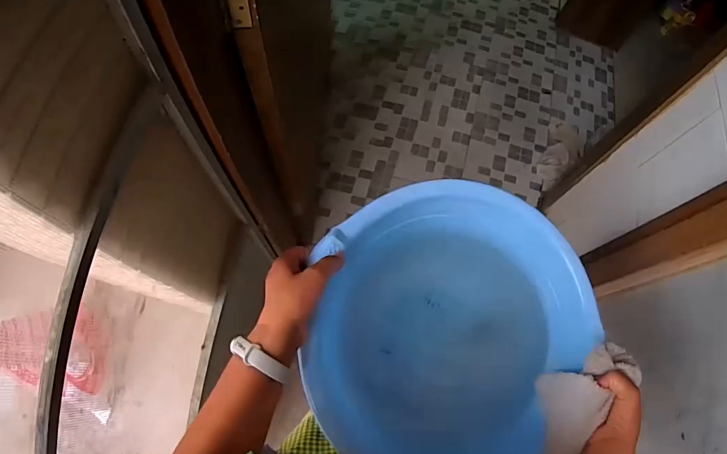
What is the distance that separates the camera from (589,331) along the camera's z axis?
18.65 inches

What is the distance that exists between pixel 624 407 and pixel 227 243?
0.730m

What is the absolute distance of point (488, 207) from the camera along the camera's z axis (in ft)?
1.729

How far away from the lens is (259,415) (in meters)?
0.364

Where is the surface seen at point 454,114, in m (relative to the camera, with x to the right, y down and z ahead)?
(0.335, -0.437, 1.588)

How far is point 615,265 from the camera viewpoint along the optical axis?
77.6 centimetres

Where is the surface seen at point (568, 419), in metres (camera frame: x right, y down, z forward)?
(0.219, 0.210, 0.397)

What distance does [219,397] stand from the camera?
13.99 inches

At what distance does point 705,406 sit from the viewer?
0.455 metres

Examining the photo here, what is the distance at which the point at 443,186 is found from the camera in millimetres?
530

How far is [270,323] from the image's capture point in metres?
0.378

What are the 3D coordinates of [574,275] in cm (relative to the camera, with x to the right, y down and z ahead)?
(27.2, 6.1, 50.7)

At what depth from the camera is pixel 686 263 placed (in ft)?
1.830
